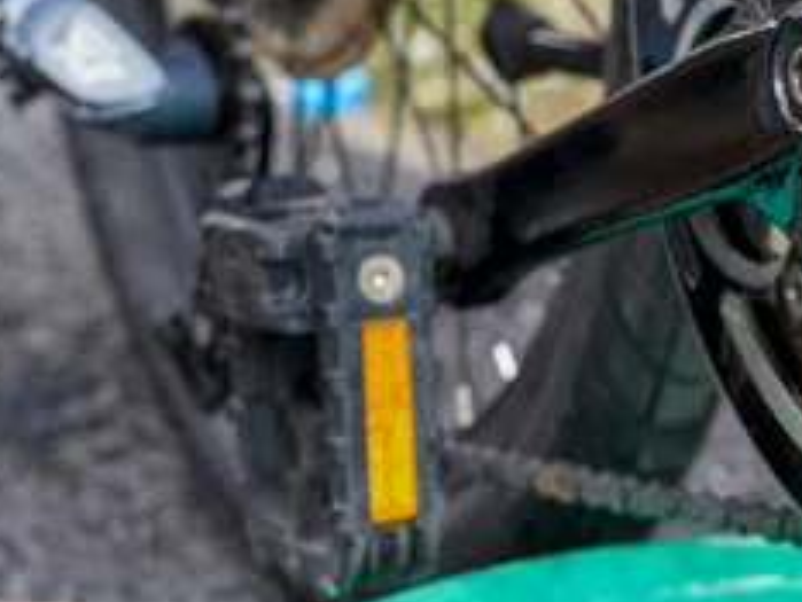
**Length of the straight line joining the bicycle pedal at [332, 380] and the point at [573, 369]?
[A] 4.2 cm
[B] 7.0 cm**
[B] 7.0 cm

**What is the true 3D distance from the point at [387, 1] to the crank arm at [645, 156]?
[A] 43.9 cm
[B] 72.6 cm
[C] 16.0 cm
[D] 26.5 cm**
[D] 26.5 cm

**How far away from the viewer does the crank arm at [645, 156] sit?
[A] 92.5 cm
[B] 50.6 cm
[C] 27.7 cm**
[A] 92.5 cm

**Let me check the distance from the point at [335, 442] to the point at [655, 362].
[A] 12.5 cm
[B] 5.2 cm
[C] 3.4 cm
[D] 8.1 cm**
[D] 8.1 cm

**For this photo, is the point at [387, 1] or the point at [335, 442] closer to the camera?
[A] the point at [387, 1]
[B] the point at [335, 442]**
[B] the point at [335, 442]

**Find the distance between the bicycle pedal at [332, 380] and the camera.
[A] 330.5 cm
[B] 181.5 cm
[C] 99.7 cm**
[C] 99.7 cm

